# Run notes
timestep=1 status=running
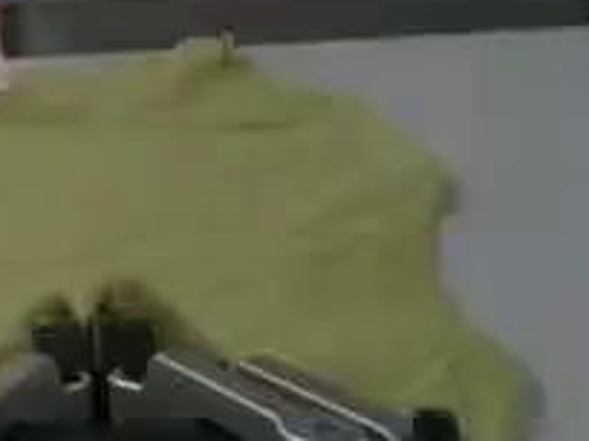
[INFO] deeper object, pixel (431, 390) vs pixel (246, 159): pixel (246, 159)
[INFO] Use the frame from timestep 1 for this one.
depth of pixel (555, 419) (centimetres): 31.6
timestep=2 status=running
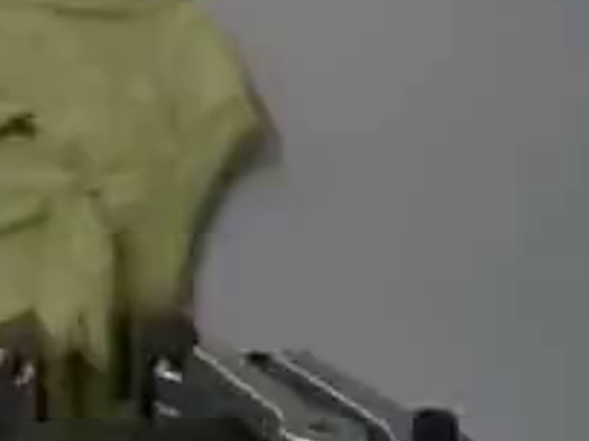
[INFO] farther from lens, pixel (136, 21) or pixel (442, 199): pixel (136, 21)
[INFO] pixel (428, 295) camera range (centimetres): 30.1
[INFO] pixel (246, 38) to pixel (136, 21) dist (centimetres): 5.0
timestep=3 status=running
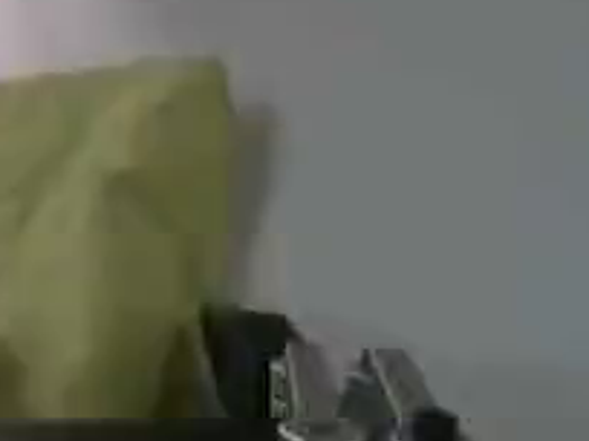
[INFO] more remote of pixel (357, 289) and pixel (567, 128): pixel (567, 128)
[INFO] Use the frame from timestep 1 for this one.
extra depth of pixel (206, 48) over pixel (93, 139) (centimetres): 10.3
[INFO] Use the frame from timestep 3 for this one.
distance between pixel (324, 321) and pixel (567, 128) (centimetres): 9.6
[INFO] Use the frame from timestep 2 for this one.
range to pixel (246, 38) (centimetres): 42.7
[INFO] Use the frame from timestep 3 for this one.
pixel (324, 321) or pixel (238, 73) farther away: pixel (238, 73)
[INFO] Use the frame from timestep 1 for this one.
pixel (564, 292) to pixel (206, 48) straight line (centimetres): 31.3
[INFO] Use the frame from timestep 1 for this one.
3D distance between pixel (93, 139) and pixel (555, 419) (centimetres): 28.7
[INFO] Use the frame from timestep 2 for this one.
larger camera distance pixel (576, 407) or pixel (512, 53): pixel (512, 53)
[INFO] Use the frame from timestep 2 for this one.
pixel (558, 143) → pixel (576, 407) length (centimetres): 15.0
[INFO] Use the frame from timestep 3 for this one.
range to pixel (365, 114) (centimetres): 31.8
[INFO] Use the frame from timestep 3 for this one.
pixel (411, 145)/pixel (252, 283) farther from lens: pixel (411, 145)
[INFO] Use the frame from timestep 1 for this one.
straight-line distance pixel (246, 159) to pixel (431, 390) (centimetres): 19.3
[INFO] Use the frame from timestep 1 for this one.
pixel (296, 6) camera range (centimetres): 149.0
